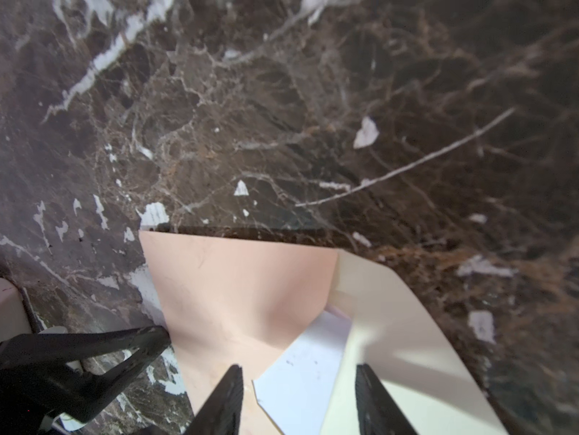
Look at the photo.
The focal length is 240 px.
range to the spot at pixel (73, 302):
21 centimeters.
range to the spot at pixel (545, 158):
6 centimeters.
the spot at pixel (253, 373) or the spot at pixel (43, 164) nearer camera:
The spot at pixel (253, 373).
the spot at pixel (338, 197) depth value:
8 centimeters.
